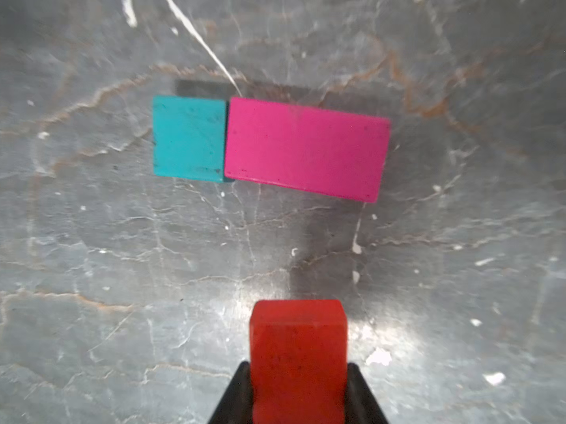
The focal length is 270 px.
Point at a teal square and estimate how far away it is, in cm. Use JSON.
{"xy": [188, 136], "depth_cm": 10.7}
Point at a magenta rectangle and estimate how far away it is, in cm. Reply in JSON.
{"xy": [305, 147], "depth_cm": 10.1}
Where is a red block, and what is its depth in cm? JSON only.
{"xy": [297, 367], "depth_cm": 7.6}
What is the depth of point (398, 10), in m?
0.103
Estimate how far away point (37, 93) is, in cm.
12.7
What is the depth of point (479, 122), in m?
0.106
